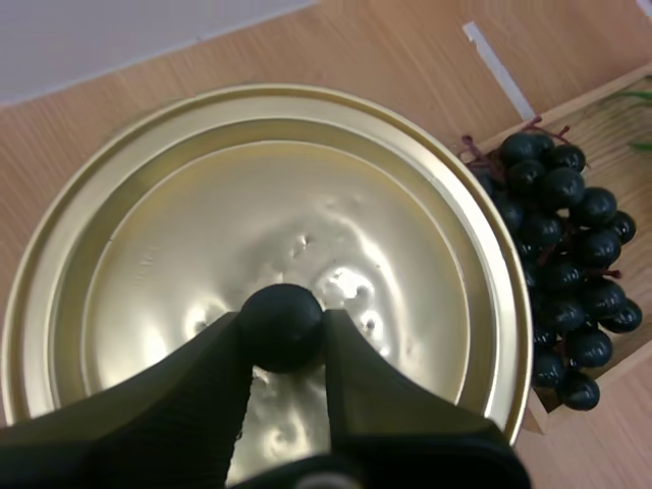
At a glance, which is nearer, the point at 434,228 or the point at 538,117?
the point at 434,228

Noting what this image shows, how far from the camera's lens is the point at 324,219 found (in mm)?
147

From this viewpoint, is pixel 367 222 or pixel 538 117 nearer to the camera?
pixel 367 222

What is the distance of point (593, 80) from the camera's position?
1.006 ft

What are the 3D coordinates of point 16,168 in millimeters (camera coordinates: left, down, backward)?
(181, -43, -224)

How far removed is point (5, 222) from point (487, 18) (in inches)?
13.95

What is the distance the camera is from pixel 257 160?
0.484 feet

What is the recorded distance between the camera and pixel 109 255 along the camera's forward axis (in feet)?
0.452

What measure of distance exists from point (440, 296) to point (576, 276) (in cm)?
11.0

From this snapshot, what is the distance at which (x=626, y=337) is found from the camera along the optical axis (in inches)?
9.79

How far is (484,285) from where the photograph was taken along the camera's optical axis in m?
0.143

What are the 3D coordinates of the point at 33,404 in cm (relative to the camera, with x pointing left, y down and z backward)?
(9.4, 5.0, -12.2)

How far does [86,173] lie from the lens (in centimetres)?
13.5

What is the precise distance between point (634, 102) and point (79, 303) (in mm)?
375

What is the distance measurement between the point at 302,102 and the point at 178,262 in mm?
73

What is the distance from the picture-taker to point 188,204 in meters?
0.144

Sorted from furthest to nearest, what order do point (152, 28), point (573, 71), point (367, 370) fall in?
point (573, 71), point (152, 28), point (367, 370)

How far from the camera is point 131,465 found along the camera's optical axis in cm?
6.0

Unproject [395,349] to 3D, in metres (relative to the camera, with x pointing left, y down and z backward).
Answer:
(-0.022, 0.038, -0.141)

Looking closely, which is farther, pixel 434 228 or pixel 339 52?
pixel 339 52

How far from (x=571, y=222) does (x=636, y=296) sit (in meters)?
0.098

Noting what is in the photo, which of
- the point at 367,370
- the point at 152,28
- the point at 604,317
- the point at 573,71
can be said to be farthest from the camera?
the point at 573,71

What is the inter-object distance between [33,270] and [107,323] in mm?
29
